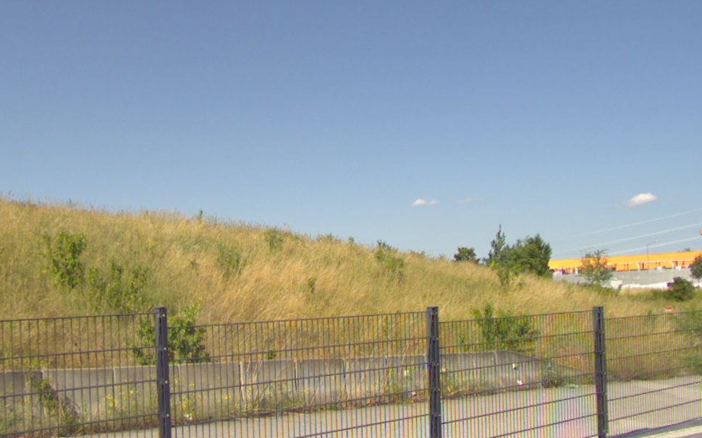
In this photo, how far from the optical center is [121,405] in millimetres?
8860

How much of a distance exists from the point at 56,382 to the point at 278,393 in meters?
3.44

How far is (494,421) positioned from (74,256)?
33.9ft

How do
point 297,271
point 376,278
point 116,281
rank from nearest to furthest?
1. point 116,281
2. point 297,271
3. point 376,278

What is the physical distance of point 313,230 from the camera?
35866 mm

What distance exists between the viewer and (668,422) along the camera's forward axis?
31.5 feet

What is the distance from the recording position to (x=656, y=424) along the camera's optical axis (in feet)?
28.6

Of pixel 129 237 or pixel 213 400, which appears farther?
pixel 129 237

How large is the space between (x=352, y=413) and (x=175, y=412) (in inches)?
103

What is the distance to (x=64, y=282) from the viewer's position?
15.9 metres

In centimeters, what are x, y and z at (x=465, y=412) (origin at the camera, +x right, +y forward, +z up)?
(165, 1079, -272)

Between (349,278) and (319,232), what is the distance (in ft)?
39.2

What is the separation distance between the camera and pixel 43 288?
14808 millimetres

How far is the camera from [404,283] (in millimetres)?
24919

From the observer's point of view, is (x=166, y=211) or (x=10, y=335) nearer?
(x=10, y=335)

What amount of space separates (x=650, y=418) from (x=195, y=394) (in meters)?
5.84

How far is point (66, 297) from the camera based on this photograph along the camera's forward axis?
1484 cm

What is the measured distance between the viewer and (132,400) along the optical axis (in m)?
8.64

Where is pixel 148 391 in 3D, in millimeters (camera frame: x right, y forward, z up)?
(-2720, 9323, -2240)

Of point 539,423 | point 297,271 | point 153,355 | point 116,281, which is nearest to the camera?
point 539,423

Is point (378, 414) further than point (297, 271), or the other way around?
point (297, 271)

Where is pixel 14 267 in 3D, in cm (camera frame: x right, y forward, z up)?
(-777, 1558, -102)

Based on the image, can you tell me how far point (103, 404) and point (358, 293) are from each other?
41.7ft
